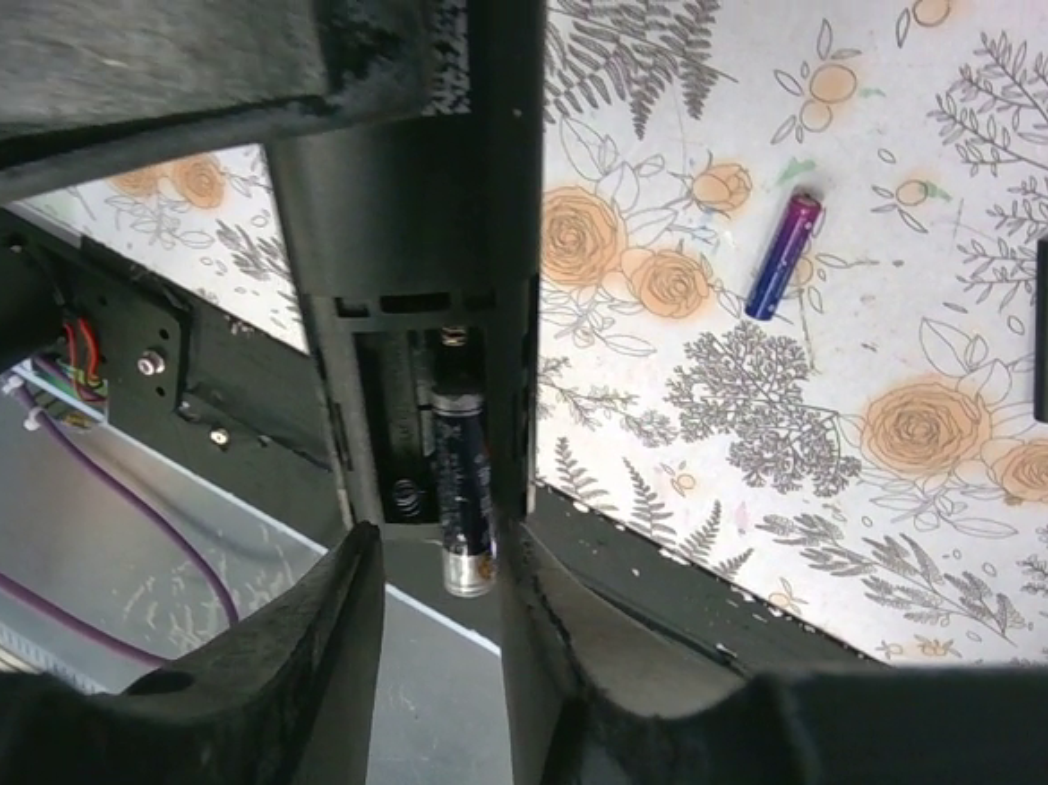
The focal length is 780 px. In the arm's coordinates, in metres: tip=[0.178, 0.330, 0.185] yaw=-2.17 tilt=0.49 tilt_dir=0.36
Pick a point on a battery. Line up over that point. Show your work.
Battery: pixel (464, 500)
Spot straight below the gripper: (443, 525)
Offset right in the picture ~ 0.004 m
Offset up in the picture ~ 0.006 m
Picture right, in the arm's axes = (cos(yaw), sin(yaw)) = (cos(-2.17), sin(-2.17)) = (-0.564, -0.826)
Picture up, in the arm's axes = (-sin(yaw), cos(yaw)) = (0.826, -0.564)
Move = offset right * picture right + offset up * picture up = 0.004 * (-0.564, -0.826) + 0.006 * (0.826, -0.564) = (0.003, -0.007) m
Target = tip + move = (0.178, 0.330) + (0.003, -0.007) = (0.181, 0.323) m
Length of the move = sqrt(0.003**2 + (-0.007)**2) = 0.008 m
Lined up to begin with (within 0.02 m)? 0.008 < 0.02, so yes
